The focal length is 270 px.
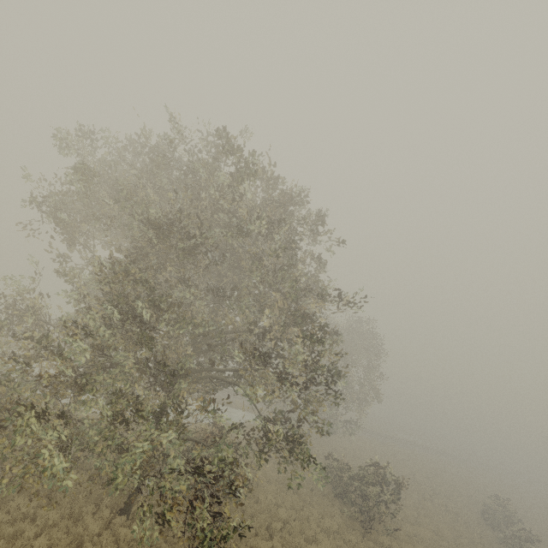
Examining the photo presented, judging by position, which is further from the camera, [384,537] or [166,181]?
[384,537]

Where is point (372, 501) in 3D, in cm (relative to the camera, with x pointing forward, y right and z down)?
(1580, 566, 1311)

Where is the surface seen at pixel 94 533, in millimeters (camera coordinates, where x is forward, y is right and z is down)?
(9297, -6087, 8818)

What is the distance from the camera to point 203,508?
7359 millimetres

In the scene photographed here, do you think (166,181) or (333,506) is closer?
(166,181)

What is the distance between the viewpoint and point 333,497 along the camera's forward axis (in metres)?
17.7

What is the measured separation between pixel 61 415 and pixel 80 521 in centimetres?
585

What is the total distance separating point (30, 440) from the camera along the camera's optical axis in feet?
23.1

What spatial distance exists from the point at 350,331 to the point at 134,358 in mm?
20919

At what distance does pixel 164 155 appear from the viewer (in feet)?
32.8

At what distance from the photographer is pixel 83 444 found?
893cm

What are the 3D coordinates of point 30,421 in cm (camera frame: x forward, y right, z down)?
(723, -643, 390)

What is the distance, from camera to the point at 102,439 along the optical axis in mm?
9141

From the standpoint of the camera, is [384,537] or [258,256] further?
[384,537]

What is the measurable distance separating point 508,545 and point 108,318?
3207cm

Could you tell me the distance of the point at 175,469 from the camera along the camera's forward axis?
24.9 ft

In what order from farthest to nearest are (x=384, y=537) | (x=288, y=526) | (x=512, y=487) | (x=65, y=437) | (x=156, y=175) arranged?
(x=512, y=487), (x=384, y=537), (x=288, y=526), (x=156, y=175), (x=65, y=437)

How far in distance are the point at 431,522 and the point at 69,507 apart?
23.2 meters

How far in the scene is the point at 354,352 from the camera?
2694 centimetres

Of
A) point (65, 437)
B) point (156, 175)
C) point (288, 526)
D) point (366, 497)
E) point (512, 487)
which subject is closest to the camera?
point (65, 437)

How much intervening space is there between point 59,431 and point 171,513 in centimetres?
386

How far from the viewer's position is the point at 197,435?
13.1 m
